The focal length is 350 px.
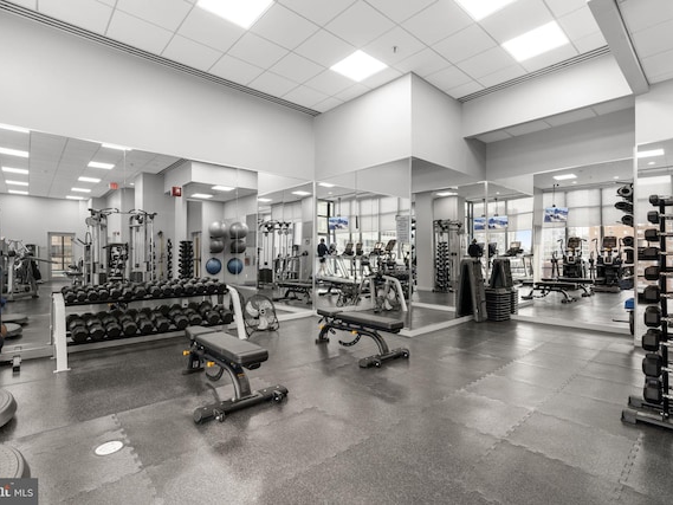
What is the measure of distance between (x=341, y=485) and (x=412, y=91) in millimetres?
4938

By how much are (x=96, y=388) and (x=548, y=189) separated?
25.9 feet

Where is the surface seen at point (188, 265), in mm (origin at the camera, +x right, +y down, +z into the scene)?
(-2094, 182, 5004)

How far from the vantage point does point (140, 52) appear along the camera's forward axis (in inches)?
173

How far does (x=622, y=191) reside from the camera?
3.23m

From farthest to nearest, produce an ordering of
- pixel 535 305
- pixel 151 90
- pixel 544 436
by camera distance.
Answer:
1. pixel 535 305
2. pixel 151 90
3. pixel 544 436

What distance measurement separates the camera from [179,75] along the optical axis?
483 centimetres

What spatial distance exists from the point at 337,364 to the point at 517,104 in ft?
15.7

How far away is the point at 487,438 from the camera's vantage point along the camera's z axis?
222 centimetres

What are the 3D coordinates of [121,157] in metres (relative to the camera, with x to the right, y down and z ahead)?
(-2.68, -1.18, 4.40)

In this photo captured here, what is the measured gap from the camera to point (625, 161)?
5.06m

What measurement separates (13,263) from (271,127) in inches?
181

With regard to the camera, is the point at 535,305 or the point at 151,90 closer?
the point at 151,90

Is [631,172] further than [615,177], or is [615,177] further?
[615,177]

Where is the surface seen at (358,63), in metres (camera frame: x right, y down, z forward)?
(0.31, -2.59, 4.86)

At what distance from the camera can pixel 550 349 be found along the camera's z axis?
13.8 feet

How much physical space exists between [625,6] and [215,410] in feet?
15.1

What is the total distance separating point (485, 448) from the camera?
2.10 meters

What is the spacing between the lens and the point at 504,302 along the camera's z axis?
19.5 ft

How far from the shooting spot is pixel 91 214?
4358 millimetres

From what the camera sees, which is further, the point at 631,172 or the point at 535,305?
the point at 535,305

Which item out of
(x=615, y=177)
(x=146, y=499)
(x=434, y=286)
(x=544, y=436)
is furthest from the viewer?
(x=434, y=286)

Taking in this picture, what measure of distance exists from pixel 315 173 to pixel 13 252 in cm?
463
